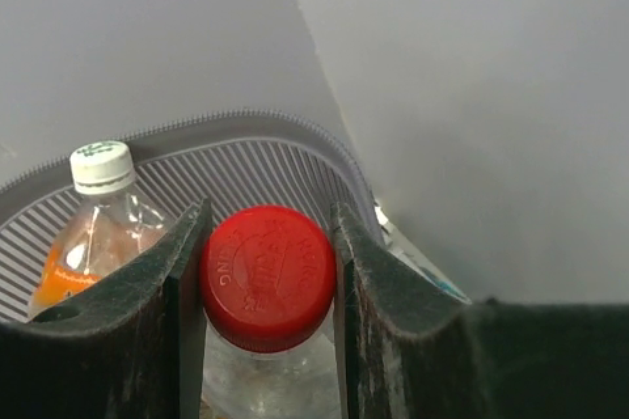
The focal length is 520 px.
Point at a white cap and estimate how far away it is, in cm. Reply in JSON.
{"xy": [102, 165], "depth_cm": 26.8}
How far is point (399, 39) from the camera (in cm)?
28.8
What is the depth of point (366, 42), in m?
0.327
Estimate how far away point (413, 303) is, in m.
0.078
